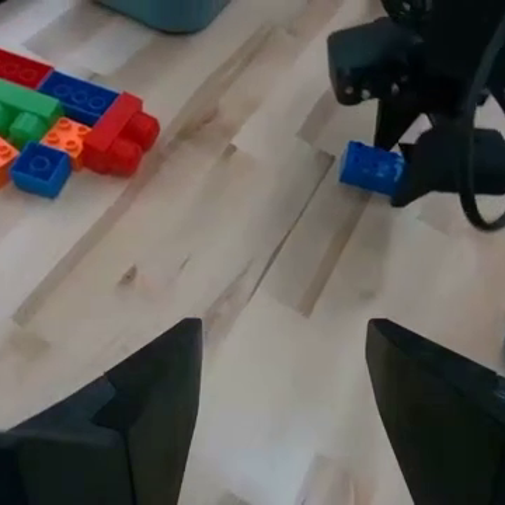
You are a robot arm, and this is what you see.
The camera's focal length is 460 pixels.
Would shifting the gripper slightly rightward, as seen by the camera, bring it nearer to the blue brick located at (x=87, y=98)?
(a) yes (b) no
b
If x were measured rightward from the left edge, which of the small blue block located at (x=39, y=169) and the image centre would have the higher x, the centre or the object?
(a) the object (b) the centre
b
